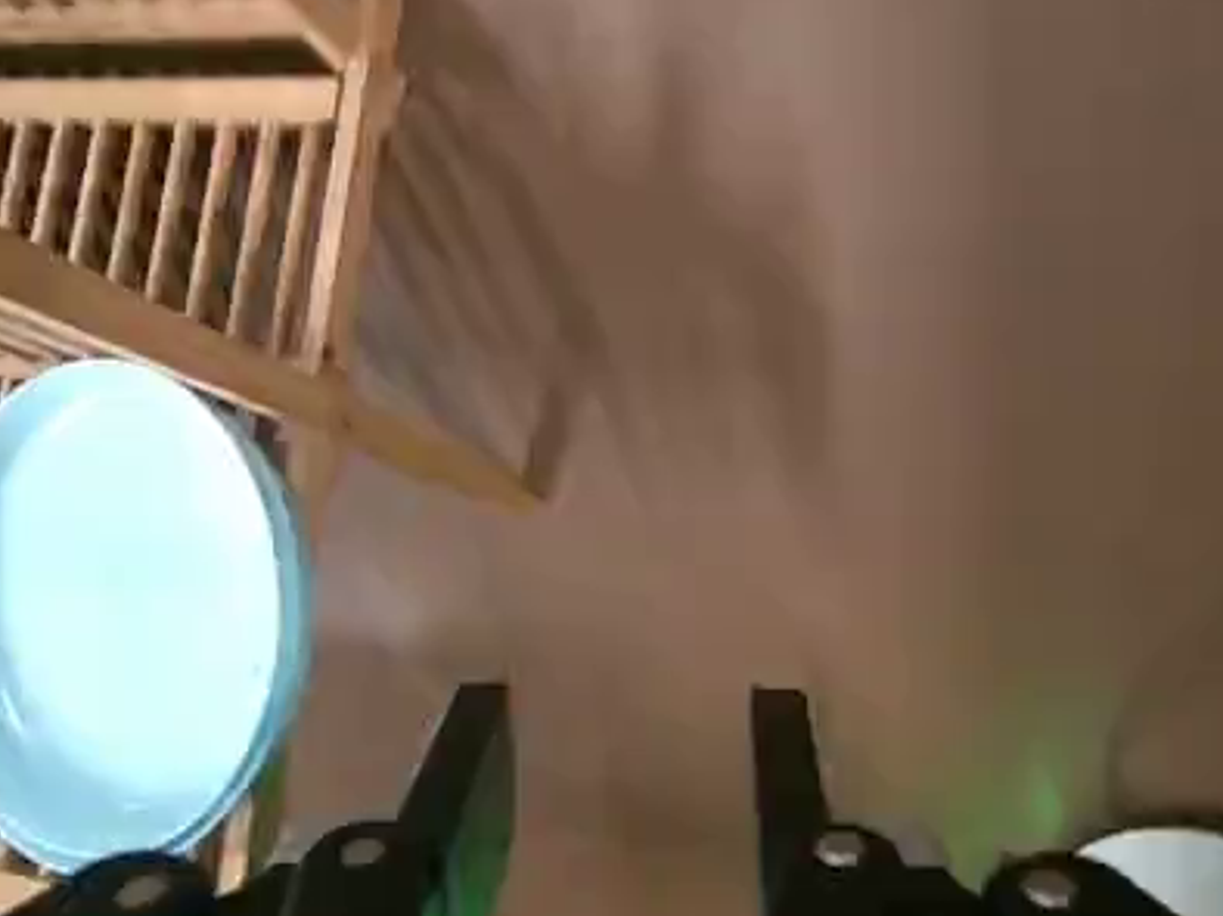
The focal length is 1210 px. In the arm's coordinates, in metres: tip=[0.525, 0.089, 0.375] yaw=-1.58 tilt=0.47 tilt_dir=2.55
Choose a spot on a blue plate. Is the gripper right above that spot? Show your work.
Blue plate: at (110, 607)
Spot straight below the gripper: (936, 19)
Error right in the image ≈ -0.296 m
Error up in the image ≈ -0.214 m
Image right, in the arm's axes = (cos(yaw), sin(yaw)) = (cos(-1.58), sin(-1.58)) = (-0.009, -1.000)
Image up, in the arm's axes = (-sin(yaw), cos(yaw)) = (1.000, -0.009)
Move = error right × image right + error up × image up = -0.296 × (-0.009, -1.000) + (-0.214) × (1.000, -0.009) = (-0.211, 0.298) m
Goal = tip + move = (0.525, 0.089) + (-0.211, 0.298) = (0.314, 0.387) m
Length of the move = √((-0.211)² + 0.298²) = 0.365 m
Lined up (within 0.02 m)? 0.365 ≥ 0.02, so no
